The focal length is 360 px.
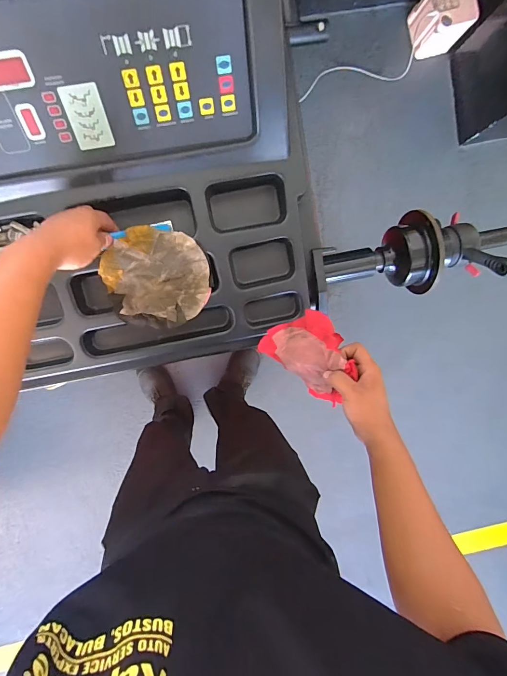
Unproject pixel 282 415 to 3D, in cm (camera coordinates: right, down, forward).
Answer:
(10.9, 28.6, 132.0)

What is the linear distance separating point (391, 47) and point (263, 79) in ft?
4.004

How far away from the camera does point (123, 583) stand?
282 millimetres

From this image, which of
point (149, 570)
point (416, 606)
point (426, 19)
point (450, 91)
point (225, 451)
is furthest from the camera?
point (450, 91)

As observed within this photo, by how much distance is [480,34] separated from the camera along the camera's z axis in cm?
124.6

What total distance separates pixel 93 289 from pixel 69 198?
14.0 cm

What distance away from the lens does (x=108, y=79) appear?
17.80 inches

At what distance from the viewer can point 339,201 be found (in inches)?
52.77

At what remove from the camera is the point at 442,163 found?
4.525ft

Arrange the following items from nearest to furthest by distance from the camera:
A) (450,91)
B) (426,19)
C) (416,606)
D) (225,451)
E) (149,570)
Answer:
(149,570), (416,606), (225,451), (426,19), (450,91)

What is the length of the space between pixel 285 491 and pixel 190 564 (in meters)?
0.319

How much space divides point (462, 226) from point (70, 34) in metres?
0.752

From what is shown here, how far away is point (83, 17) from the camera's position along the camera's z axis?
40.9 cm

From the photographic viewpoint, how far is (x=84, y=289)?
0.581 m

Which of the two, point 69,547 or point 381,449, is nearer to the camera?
point 381,449

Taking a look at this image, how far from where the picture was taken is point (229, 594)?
0.891 ft

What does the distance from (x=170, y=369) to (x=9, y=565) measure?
1.016 meters

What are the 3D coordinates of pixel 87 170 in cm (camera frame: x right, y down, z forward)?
(-24.1, -24.3, 52.0)

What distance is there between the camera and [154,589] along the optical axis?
27.2 cm

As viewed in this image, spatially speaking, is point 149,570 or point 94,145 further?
point 94,145

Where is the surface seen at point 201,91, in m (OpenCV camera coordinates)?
(-0.069, -0.329, 0.479)

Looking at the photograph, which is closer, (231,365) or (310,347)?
(310,347)

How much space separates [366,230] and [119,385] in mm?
1137
